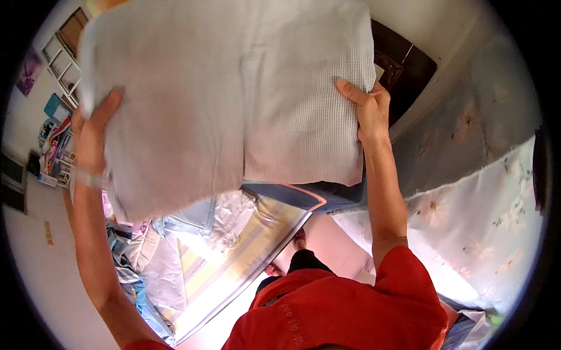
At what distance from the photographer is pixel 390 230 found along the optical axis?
0.849 ft

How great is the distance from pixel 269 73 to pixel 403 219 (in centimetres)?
36.6

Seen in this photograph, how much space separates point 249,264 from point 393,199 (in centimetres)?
69.4

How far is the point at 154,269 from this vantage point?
0.672m

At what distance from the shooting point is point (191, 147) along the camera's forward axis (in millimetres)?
267

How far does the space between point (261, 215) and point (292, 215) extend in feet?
0.481

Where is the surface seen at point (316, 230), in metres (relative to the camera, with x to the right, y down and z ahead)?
(0.309, 0.437, 1.230)

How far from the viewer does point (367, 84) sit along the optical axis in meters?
0.213

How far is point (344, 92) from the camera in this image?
0.225 meters

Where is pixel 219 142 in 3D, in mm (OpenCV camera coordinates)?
(-101, -52, 316)

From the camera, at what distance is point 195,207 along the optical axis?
2.377ft

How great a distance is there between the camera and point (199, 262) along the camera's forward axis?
0.738m

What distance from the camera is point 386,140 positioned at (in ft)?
0.716

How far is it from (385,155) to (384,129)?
0.038 meters

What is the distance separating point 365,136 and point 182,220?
760 millimetres

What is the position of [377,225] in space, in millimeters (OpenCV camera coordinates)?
(188, 100, 279)

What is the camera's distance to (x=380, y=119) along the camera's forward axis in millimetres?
205
